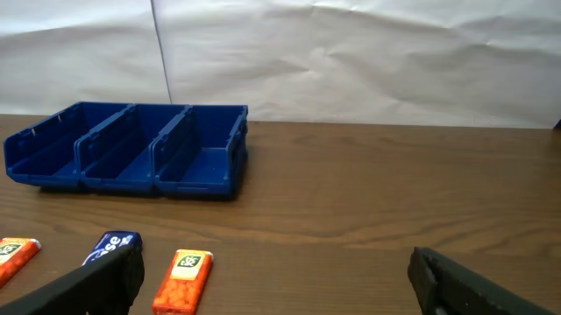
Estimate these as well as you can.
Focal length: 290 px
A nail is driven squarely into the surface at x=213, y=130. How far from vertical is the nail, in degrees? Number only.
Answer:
88
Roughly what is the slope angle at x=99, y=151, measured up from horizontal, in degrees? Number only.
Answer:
90
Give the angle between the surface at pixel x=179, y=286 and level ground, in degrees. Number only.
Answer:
7
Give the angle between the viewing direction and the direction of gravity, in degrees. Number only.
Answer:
60
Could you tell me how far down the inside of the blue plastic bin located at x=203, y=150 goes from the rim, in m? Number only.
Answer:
0.079
